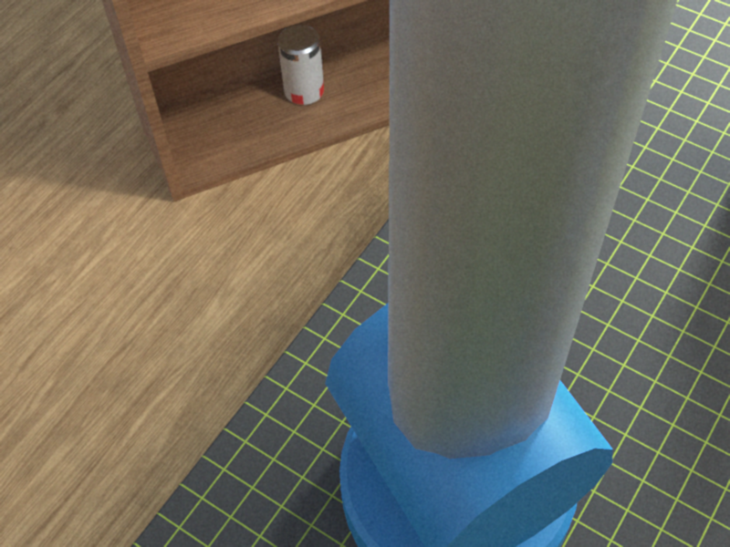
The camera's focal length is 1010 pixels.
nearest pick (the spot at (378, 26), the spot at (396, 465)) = spot at (396, 465)
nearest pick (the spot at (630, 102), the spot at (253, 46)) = spot at (630, 102)
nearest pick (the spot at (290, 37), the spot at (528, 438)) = spot at (528, 438)
